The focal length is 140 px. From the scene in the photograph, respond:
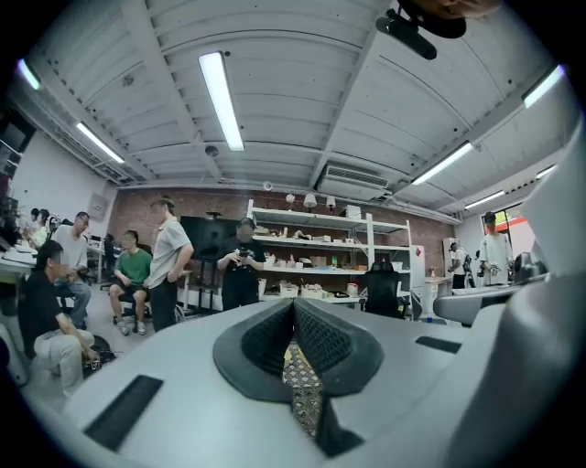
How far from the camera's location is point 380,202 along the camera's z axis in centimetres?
283.2

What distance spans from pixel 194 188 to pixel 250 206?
1.710m

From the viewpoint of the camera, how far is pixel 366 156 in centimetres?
199.2

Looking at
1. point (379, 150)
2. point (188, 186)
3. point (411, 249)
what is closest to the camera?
point (379, 150)

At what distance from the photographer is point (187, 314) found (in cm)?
162.4

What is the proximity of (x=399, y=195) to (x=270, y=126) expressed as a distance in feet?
11.100

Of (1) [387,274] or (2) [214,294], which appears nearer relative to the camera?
(1) [387,274]

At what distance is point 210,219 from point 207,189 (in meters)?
1.027

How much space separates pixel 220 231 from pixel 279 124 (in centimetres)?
177.8

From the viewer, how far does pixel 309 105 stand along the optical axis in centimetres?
128.0

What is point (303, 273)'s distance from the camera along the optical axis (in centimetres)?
240.8

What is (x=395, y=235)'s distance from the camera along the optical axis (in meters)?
2.806

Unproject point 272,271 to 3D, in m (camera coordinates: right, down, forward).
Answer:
(-0.332, 0.726, 2.368)

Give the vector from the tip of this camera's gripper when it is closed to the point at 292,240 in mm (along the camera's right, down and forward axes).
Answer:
(12, 85, 1824)

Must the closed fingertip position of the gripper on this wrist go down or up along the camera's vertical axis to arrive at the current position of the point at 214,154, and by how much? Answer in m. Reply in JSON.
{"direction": "up", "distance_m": 1.097}

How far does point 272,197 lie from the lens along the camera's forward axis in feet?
8.908

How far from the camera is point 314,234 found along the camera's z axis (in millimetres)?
2607

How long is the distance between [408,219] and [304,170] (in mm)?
3012

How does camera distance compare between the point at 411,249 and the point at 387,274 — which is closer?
the point at 387,274

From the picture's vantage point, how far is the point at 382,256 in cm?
260.2

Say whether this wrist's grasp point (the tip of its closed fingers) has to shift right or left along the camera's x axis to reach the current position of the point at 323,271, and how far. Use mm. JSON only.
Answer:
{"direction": "right", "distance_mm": 453}

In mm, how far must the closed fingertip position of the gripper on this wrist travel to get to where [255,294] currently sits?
1347

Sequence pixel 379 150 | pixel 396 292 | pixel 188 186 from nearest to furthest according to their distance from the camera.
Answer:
pixel 396 292, pixel 379 150, pixel 188 186

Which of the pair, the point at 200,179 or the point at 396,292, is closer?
the point at 396,292

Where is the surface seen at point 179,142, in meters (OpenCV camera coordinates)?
(-1.895, -1.510, 1.700)

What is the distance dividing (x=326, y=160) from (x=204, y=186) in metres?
2.418

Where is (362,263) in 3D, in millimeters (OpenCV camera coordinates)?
(1426, 659, 2554)
